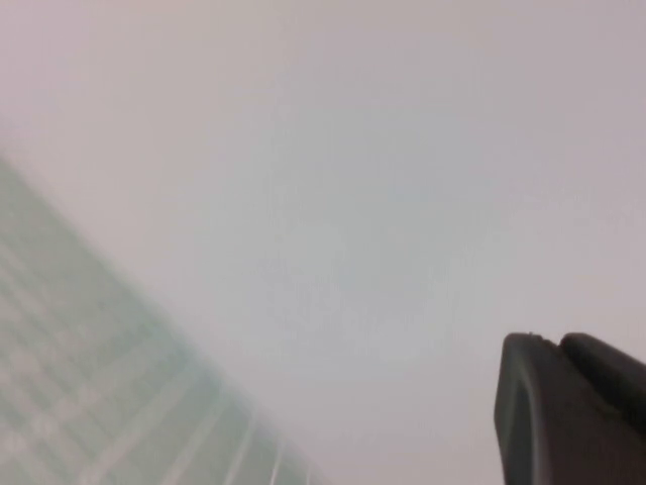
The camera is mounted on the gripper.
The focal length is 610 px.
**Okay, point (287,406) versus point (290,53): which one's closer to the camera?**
point (290,53)

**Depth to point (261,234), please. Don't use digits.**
seven hundred twelve millimetres

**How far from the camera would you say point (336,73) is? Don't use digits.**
six hundred twenty-four millimetres

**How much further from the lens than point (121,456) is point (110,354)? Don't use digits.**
one hundred forty-three millimetres

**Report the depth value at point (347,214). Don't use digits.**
six hundred seventy-nine millimetres

